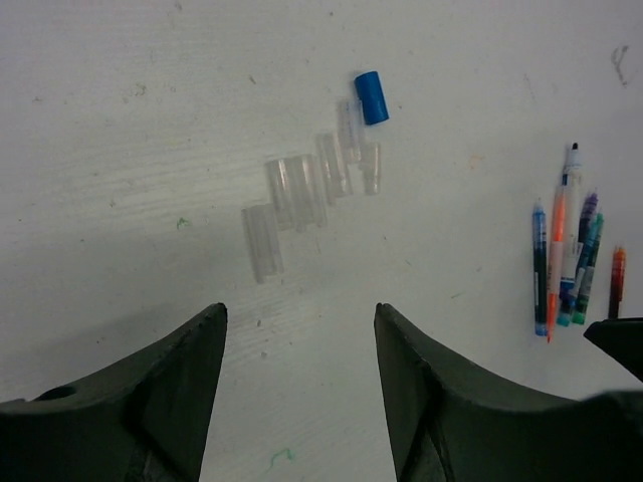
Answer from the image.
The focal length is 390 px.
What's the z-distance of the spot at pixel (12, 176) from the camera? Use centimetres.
Approximately 16.6 cm.

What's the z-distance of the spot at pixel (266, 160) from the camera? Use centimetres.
Approximately 22.4 cm.

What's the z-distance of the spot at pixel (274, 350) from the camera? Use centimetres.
Approximately 22.8 cm.

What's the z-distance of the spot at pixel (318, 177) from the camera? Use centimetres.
Approximately 24.0 cm.

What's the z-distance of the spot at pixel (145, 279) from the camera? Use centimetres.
Approximately 19.3 cm.

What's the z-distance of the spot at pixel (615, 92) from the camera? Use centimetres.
Approximately 41.7 cm.

